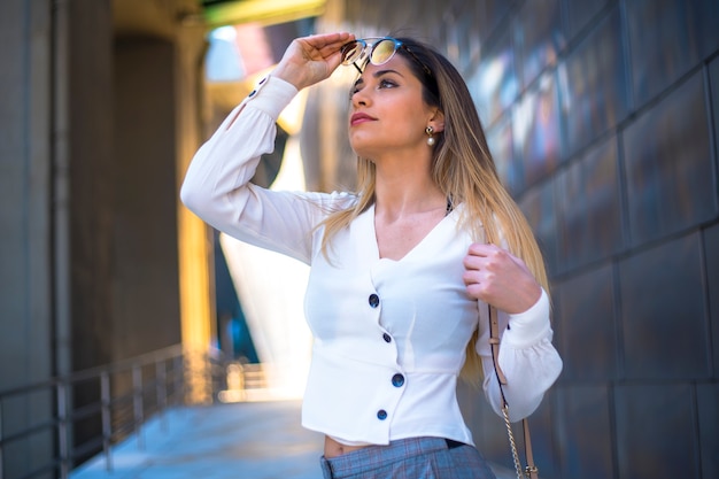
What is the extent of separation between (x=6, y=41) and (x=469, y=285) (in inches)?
362

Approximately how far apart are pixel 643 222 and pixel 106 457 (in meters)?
5.72

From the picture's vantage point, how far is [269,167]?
128ft

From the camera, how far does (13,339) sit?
9.78m

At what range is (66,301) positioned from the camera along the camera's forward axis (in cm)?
1000

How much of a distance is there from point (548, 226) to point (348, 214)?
12.7 ft

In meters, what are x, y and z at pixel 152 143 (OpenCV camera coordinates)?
(-4.94, -2.30, 21.98)

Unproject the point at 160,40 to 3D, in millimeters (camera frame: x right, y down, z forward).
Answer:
(-4823, -4809, 22344)

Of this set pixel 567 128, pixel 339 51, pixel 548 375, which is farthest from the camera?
pixel 567 128

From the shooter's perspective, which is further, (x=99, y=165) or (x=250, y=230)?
(x=99, y=165)

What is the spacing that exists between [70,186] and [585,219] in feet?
22.2

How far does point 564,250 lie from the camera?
5.58 metres

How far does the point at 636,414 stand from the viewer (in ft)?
14.1

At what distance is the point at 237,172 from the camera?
2.24m

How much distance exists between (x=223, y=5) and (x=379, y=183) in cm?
2146

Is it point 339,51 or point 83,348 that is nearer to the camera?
point 339,51

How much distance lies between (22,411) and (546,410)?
6109 millimetres

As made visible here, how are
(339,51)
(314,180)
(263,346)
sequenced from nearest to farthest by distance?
1. (339,51)
2. (314,180)
3. (263,346)

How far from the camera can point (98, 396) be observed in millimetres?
11086

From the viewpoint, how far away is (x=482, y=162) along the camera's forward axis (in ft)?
7.57

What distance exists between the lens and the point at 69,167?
398 inches

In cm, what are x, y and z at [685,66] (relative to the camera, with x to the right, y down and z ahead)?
(127, -67, 359)

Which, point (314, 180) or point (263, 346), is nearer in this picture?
point (314, 180)
